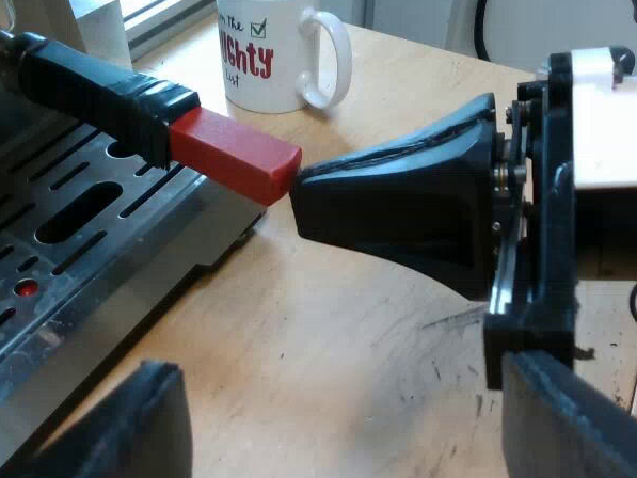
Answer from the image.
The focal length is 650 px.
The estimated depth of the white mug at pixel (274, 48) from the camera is 49.8 cm.
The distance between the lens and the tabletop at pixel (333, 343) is 36.3 cm.
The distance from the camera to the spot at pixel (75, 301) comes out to 30.7 cm.
